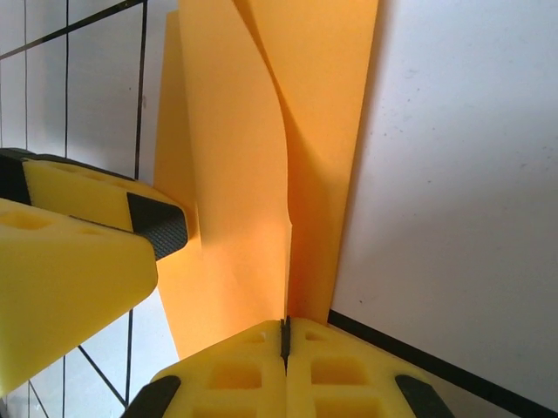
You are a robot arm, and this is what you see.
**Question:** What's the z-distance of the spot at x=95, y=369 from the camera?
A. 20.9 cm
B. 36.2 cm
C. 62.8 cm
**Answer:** A. 20.9 cm

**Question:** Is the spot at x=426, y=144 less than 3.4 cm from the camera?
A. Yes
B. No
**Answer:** B. No

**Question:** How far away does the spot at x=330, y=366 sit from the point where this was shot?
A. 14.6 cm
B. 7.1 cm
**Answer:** B. 7.1 cm

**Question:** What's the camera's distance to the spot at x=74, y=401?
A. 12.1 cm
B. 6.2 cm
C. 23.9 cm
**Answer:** C. 23.9 cm

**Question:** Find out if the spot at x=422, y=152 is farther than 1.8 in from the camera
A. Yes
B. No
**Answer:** A. Yes

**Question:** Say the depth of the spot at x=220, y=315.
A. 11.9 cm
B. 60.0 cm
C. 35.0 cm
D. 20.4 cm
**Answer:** A. 11.9 cm

